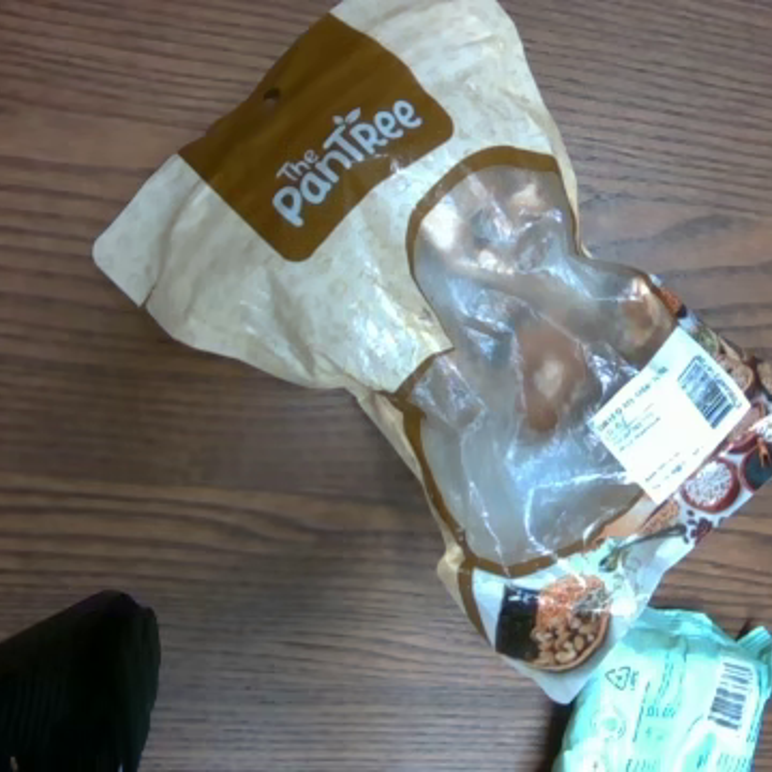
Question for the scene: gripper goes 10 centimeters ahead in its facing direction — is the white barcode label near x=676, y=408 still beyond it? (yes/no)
yes
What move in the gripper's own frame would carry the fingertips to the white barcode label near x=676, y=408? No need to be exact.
right 0.07 meters / down 0.04 meters / forward 0.13 meters
